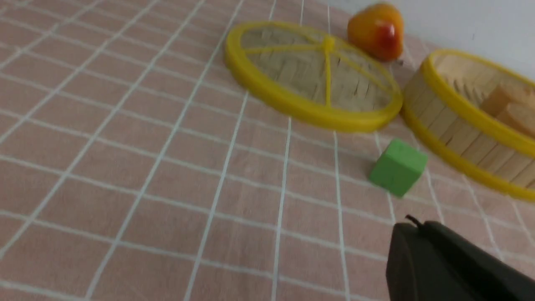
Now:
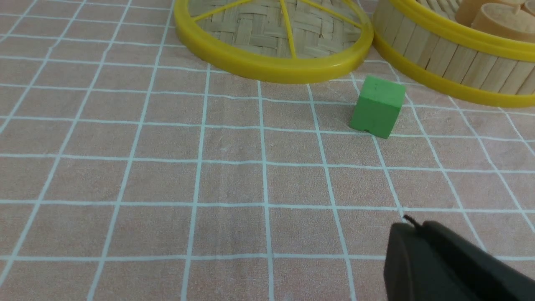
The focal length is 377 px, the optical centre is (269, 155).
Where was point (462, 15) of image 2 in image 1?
[487, 107]
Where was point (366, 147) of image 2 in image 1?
[380, 200]
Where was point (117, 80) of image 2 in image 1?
[161, 84]
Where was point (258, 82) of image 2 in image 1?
[289, 118]
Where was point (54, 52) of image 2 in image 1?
[109, 45]
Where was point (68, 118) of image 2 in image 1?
[109, 106]
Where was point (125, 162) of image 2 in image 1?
[154, 158]
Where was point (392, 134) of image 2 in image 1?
[406, 195]
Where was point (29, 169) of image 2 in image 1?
[63, 142]
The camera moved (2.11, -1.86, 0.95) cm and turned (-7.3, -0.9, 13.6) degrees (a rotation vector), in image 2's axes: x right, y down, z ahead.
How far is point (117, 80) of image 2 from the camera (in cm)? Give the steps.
In image 1: (161, 84)
Lens distortion: small
Without the rotation = (161, 84) rotated by (7.3, 0.9, -13.6) degrees = (145, 61)
Disparity in x = 145 − 117 = 28 px
Pixels from centre = 145 − 269 = -124 px
Depth = (focal length × move right − pixels from centre × move ahead) / disparity = (377 × 2.11 − (-124) × 0.95) / 28 = (795.47 − (-117.8)) / 28 = 913.27 / 28 = 32.6 cm
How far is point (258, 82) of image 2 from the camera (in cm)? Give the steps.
In image 1: (289, 118)
Lens distortion: small
Without the rotation = (289, 118) rotated by (7.3, 0.9, -13.6) degrees = (280, 65)
Disparity in x = 280 − 258 = 22 px
Pixels from centre = 280 − 269 = 11 px
Depth = (focal length × move right − pixels from centre × move ahead) / disparity = (377 × 2.11 − 11 × 0.95) / 22 = (795.47 − 10.45) / 22 = 785.02 / 22 = 35.7 cm
